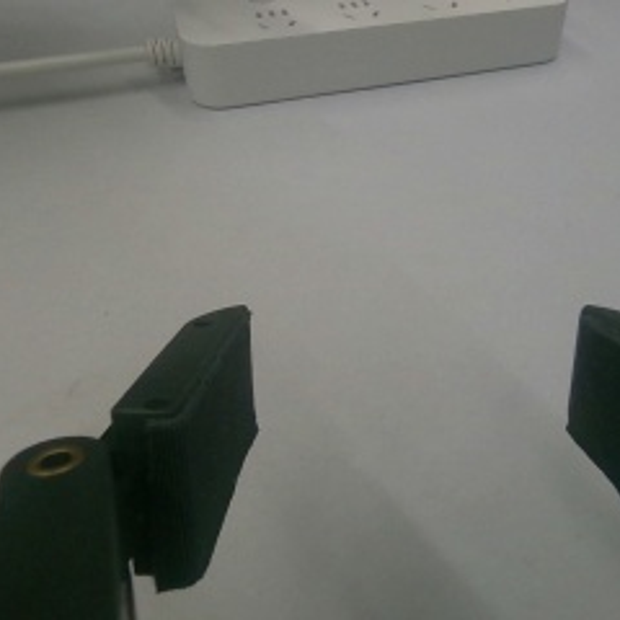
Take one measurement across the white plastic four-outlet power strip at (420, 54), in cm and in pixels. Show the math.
True span: about 19.6 cm
Opposite edges: (179, 54), (556, 54)
Span in the image = 556 - 179 = 377 px
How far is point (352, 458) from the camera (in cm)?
14.6
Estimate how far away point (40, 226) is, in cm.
20.7
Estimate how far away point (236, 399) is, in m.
0.086
